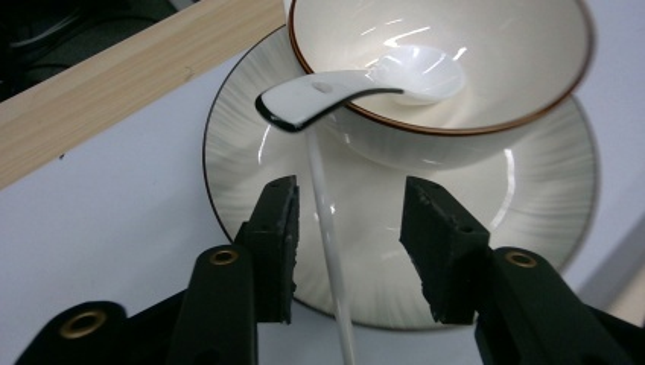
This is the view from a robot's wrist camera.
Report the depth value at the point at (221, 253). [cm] The point at (221, 253) appears at a camera distance of 7.0 centimetres.
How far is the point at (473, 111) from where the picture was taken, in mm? The point at (473, 111) appears at a camera distance of 163 millimetres.
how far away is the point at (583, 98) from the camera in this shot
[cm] From the viewpoint of this photo, the point at (583, 98) is 19.8 centimetres away.
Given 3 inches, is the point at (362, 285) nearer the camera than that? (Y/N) N
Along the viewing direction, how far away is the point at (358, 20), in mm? In camera coordinates, the point at (358, 20) has a depth of 165 millimetres.
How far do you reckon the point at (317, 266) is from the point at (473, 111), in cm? A string stretched from the point at (317, 266) to the point at (473, 111) would measure 10.7 centimetres.
